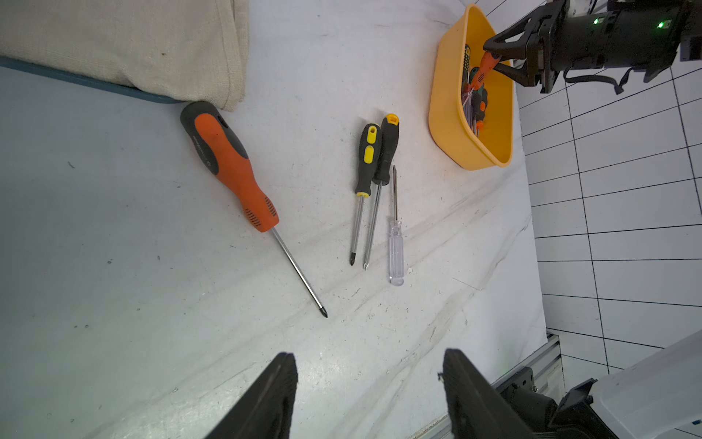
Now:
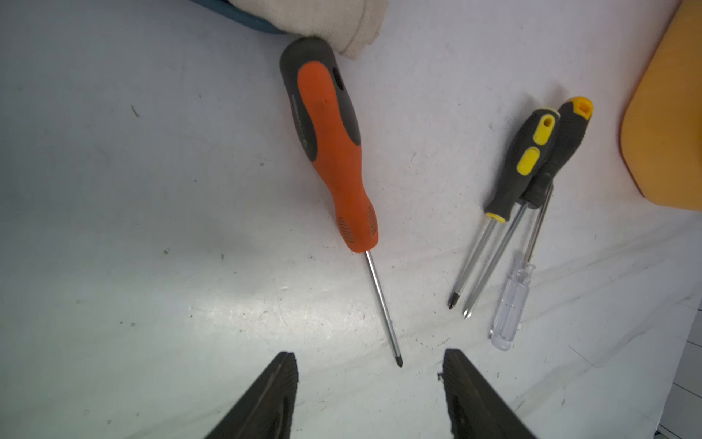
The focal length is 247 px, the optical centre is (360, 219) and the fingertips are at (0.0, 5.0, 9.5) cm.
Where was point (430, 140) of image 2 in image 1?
[302, 154]
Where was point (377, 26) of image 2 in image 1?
[241, 91]
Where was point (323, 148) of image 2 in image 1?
[222, 164]
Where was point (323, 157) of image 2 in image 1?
[223, 170]
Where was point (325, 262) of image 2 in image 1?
[244, 247]
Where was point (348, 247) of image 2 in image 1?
[257, 229]
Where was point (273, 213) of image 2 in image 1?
[194, 219]
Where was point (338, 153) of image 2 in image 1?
[233, 165]
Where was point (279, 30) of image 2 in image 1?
[177, 100]
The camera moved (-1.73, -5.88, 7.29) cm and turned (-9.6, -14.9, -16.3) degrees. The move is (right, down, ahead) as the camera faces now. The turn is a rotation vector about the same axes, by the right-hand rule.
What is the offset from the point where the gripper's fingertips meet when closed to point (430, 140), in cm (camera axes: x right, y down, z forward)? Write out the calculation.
In image 1: (302, 154)
Lens distortion: small
With the camera's turn undone = (302, 154) rotated by (9.6, 14.9, 16.3) degrees = (392, 104)
Disparity in x = 392 - 430 = -38 px
Pixels from centre = 392 - 360 = 32 px
Depth = (focal length × move right - pixels from centre × move ahead) / disparity = (247 × (-1.73) - 32 × 7.29) / (-38) = (-427.31 - 233.28) / (-38) = -660.59 / (-38) = 17.4 cm
Right of the camera ≈ 4.9 cm
Down from the camera ≈ -5.2 cm
Offset = (right, down, depth) - fingertips = (4.9, -5.2, 17.4) - (0.0, 5.0, 9.5) = (4.9, -10.2, 7.9) cm
Between the fingers? no
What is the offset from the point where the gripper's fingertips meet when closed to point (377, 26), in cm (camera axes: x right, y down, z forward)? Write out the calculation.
In image 1: (241, 91)
Lens distortion: small, but non-square pixels can throw off triangulation
Depth ≈ 11.5 cm
Right of the camera ≈ 0.8 cm
Down from the camera ≈ -8.4 cm
Offset = (right, down, depth) - fingertips = (0.8, -8.4, 11.5) - (0.0, 5.0, 9.5) = (0.8, -13.4, 2.0) cm
Between the fingers? no
